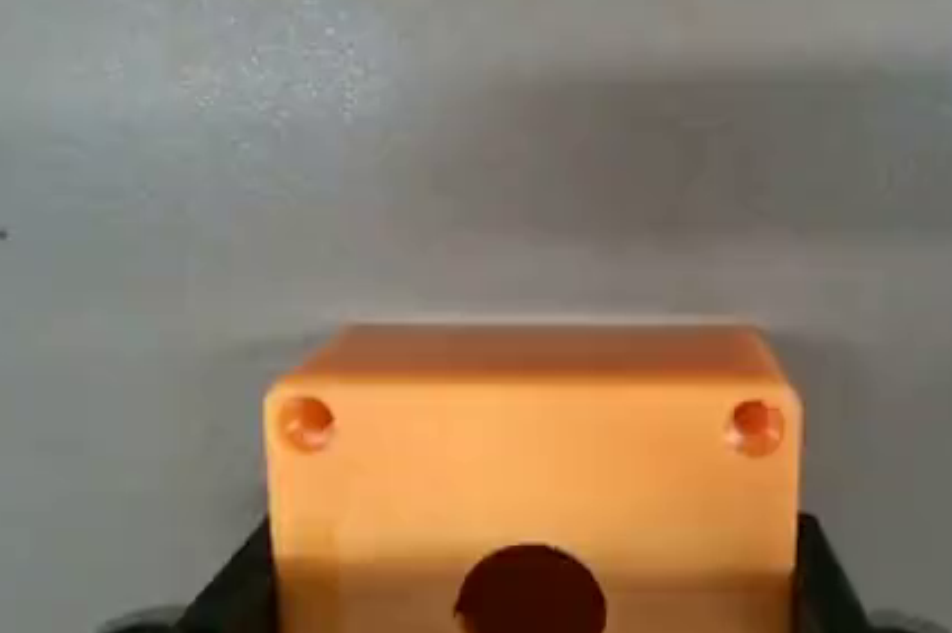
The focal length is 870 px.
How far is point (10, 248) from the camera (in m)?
0.152
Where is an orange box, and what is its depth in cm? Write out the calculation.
Position in the image: (533, 521)
Endpoints: (275, 552), (793, 552)
Size in pixels = 793 - 275 = 518 px
Actual size ~ 7.4 cm
Distance from the camera = focal length * actual size / size in pixels = 870 * 7.4 / 518 = 12.4 cm
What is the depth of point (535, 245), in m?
0.152
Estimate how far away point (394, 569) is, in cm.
12.3
